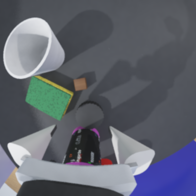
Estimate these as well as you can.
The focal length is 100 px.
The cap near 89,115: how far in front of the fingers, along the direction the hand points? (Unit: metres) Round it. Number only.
0.04
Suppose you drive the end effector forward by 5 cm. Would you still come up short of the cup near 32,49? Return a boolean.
false
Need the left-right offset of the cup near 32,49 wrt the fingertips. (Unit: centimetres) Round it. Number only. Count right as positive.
-9
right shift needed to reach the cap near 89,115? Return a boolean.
true
